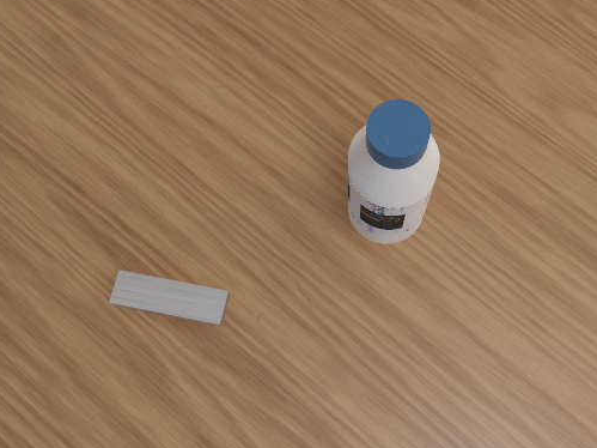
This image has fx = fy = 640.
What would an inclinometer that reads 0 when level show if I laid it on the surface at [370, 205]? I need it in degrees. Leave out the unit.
90
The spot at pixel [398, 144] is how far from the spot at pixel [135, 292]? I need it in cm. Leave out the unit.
18.2
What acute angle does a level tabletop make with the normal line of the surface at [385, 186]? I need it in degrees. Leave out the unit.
27
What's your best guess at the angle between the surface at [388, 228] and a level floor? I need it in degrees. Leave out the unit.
90
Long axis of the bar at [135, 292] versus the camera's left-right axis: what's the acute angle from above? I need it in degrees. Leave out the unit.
13
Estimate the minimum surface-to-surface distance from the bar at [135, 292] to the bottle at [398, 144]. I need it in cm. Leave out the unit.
8.4
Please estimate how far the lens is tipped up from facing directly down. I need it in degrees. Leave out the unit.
20
